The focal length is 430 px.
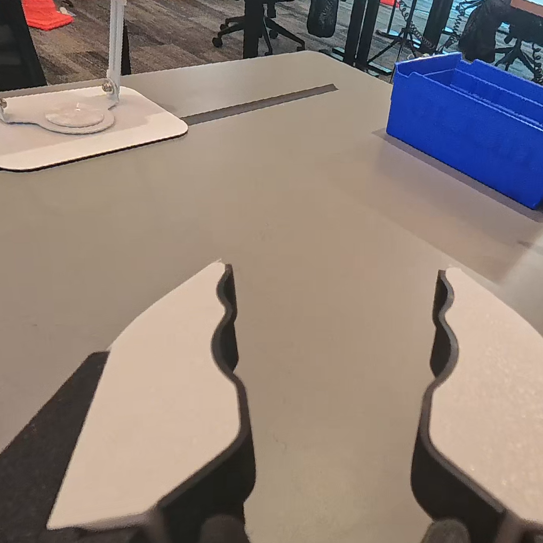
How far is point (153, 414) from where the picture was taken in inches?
3.09

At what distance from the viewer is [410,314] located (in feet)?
1.249

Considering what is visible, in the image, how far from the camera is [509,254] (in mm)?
469

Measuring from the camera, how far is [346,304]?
1.264ft

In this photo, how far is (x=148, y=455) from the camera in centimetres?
7.1

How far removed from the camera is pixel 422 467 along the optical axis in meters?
0.069

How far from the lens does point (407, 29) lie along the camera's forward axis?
3084 millimetres

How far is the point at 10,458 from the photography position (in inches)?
2.89

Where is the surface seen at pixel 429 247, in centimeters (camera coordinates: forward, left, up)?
(46.5, -18.3, 2.6)

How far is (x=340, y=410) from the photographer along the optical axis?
0.301 m

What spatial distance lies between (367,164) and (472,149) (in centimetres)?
15.3

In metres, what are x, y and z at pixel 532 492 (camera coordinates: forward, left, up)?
(0.057, -0.040, -0.033)

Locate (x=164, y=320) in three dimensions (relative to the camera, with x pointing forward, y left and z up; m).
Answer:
(0.104, 0.023, -0.012)
